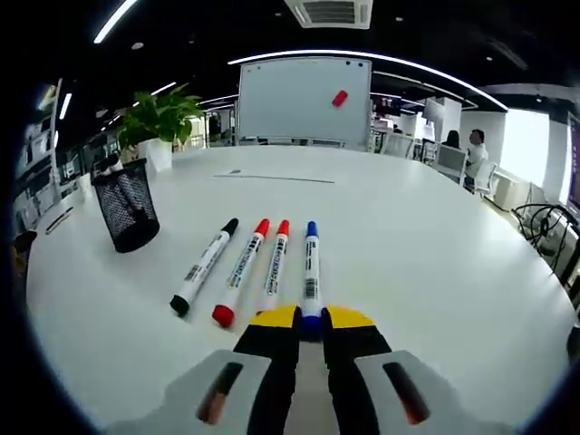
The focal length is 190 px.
closer one (the spot at pixel x=216, y=117, the whiteboard @ x=304, y=98) - the whiteboard @ x=304, y=98
closer one (the blue marker @ x=311, y=263, the white desk @ x=435, y=236) - the blue marker
closer one (the black marker @ x=206, y=265, the spot at pixel x=404, y=246) - the black marker @ x=206, y=265
